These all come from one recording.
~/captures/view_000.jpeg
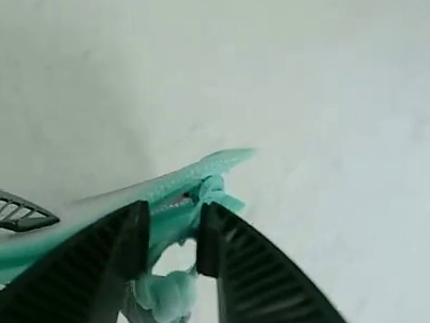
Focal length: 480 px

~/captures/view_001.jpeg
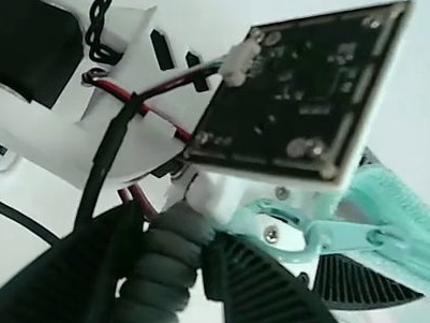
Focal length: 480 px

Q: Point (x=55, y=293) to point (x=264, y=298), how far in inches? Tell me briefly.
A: Somewhere around 1.6 in.
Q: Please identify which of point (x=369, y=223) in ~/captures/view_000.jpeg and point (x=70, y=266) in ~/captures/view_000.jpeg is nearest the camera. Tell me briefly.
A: It's point (x=70, y=266) in ~/captures/view_000.jpeg.
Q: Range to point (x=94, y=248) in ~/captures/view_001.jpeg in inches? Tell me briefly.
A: I'd say 4.4 in.
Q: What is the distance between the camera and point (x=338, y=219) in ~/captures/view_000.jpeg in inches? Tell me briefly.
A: Somewhere near 14.4 in.
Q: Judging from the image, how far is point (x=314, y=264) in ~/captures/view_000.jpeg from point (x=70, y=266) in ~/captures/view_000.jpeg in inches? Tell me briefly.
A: About 10.8 in apart.
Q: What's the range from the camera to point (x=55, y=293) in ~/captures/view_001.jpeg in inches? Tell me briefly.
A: Around 3.8 in.
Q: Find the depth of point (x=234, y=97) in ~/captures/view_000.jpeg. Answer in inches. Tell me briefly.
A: It's roughly 14.5 in from the lens.
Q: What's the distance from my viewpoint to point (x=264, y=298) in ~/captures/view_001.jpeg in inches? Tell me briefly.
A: Around 3.9 in.
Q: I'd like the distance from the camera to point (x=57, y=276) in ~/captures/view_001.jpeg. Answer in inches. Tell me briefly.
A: Its depth is about 4.0 in.
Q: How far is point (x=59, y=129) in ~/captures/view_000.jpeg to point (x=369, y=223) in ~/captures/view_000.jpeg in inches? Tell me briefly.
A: About 9.3 in.
